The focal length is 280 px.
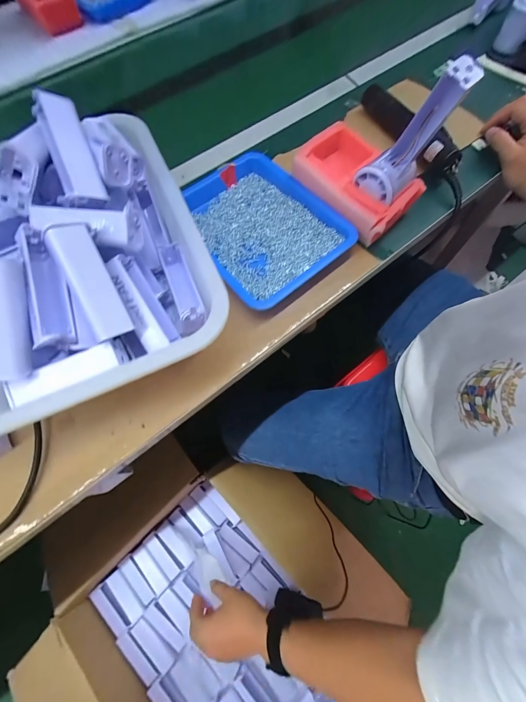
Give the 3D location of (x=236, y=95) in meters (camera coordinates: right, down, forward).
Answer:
(-0.060, -0.584, 0.647)

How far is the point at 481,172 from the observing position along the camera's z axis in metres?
0.416

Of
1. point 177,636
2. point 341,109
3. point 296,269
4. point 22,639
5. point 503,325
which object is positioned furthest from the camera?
point 22,639

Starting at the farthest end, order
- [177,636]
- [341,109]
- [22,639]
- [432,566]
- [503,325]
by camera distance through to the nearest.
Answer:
[22,639] > [432,566] > [177,636] > [341,109] > [503,325]

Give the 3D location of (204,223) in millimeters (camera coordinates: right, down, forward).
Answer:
(-81, -178, 397)

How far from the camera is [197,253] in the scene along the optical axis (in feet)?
0.941

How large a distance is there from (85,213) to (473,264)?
4.458 feet

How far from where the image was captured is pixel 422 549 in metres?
0.672

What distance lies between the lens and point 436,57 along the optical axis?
1.715 ft

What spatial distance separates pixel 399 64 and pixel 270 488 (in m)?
0.848

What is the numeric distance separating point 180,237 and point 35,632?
133.9 cm

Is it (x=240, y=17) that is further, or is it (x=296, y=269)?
(x=240, y=17)

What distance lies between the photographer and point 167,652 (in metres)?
0.561

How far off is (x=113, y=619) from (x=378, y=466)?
62.1 centimetres

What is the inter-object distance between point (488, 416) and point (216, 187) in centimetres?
42.2

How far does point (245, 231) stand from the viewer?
0.385m

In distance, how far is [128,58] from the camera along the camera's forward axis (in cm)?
57.3

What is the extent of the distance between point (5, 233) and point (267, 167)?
32.5 cm

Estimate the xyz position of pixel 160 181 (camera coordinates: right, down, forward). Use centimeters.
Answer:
(-11.7, -19.3, 32.4)

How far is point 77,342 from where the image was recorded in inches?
9.92

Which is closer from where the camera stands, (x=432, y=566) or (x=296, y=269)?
(x=296, y=269)

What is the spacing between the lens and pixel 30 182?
0.834 ft

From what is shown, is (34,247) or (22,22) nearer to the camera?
(34,247)
